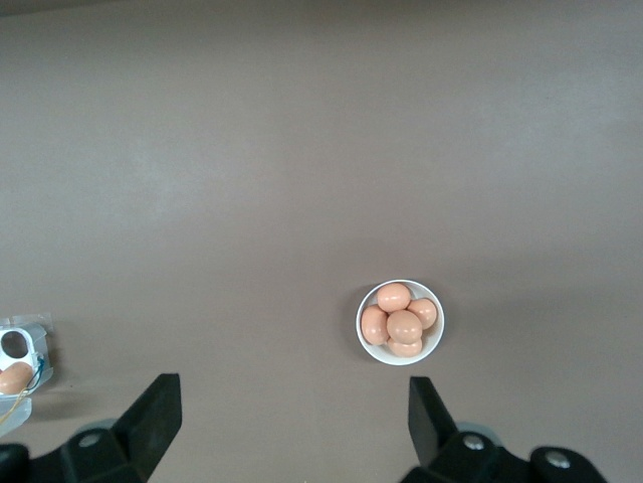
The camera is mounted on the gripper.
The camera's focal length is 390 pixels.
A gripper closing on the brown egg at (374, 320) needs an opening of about 34 mm.
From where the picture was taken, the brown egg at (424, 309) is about 524 mm away.
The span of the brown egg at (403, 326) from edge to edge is 43 mm.
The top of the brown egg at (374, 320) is 52 mm above the table.
